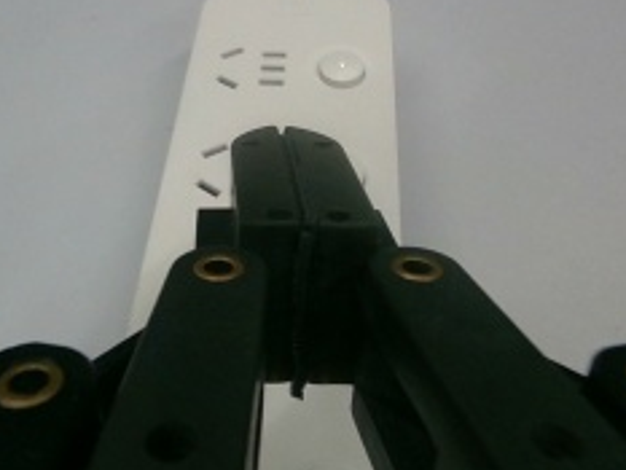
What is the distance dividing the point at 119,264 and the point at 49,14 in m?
0.147

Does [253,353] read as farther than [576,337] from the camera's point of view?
No

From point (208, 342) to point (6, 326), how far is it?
14.3 cm

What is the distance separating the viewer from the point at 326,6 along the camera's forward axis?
0.700 ft

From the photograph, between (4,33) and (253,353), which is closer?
(253,353)

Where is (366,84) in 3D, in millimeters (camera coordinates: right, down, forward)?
(17, -49, 192)

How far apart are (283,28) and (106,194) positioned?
0.088 metres

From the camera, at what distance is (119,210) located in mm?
201

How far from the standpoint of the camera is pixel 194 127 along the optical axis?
18.2cm

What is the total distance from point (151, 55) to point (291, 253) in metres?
0.189

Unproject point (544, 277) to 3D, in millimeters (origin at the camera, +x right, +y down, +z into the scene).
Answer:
(70, 13, 191)

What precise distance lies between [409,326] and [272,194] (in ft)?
0.117

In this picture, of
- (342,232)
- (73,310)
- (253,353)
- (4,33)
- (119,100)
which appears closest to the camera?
(253,353)

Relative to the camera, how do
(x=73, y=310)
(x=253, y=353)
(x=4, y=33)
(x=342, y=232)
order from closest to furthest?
(x=253, y=353), (x=342, y=232), (x=73, y=310), (x=4, y=33)

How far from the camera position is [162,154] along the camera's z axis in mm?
215

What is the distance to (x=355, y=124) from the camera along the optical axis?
18.4 centimetres

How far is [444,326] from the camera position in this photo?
70 millimetres

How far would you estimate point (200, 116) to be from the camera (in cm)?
18.4

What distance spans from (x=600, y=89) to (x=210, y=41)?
5.87 inches

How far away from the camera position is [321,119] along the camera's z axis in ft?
0.604

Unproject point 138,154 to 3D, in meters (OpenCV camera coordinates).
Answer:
(-0.067, -0.031, 0.214)

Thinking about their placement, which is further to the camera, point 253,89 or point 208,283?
point 253,89

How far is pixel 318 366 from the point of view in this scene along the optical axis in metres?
0.092
